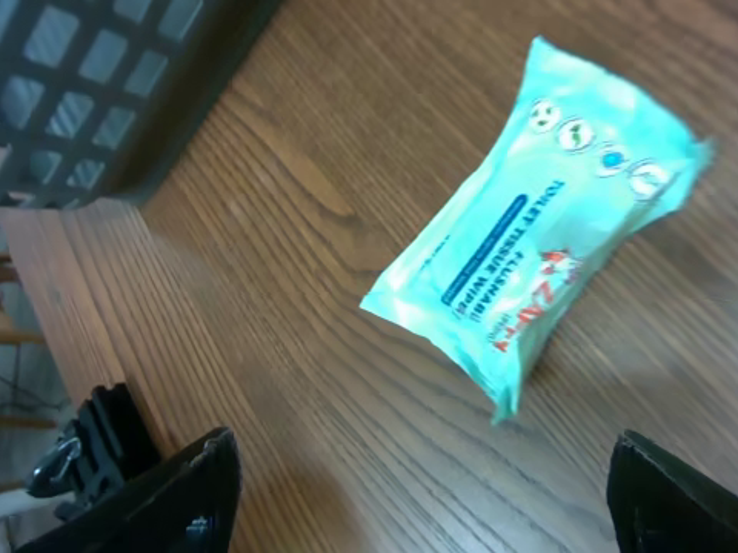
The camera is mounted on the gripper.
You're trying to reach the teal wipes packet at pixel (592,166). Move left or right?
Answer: Looks like right.
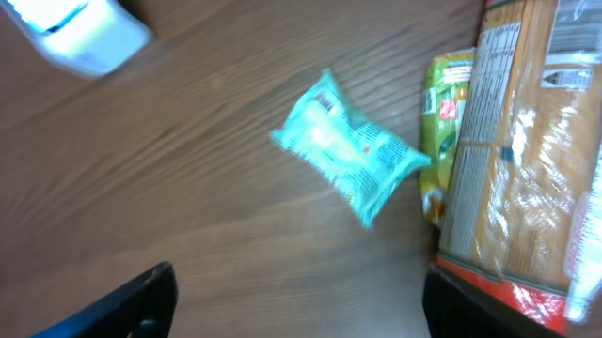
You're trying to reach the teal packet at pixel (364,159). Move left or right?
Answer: Looks like right.
